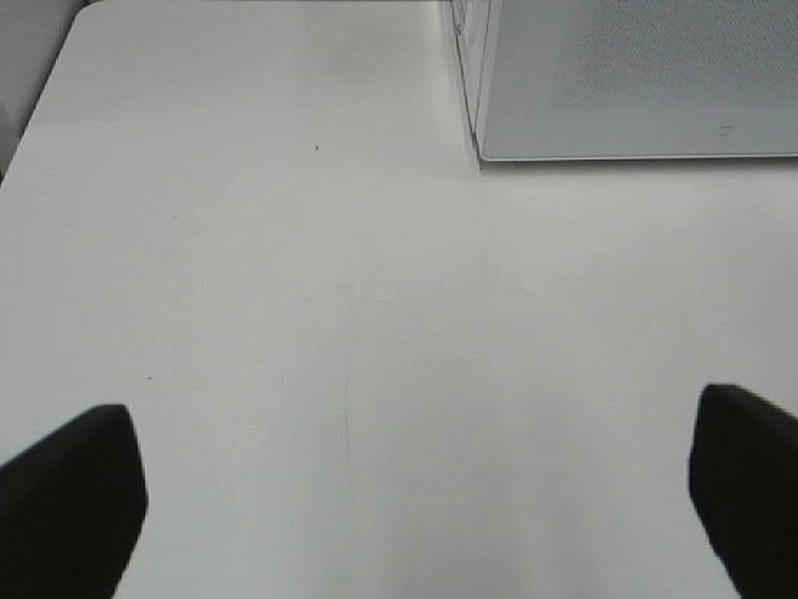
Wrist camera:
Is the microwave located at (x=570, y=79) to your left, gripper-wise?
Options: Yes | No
No
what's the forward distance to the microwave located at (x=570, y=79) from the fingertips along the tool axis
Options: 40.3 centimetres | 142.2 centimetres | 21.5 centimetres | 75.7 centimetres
40.3 centimetres
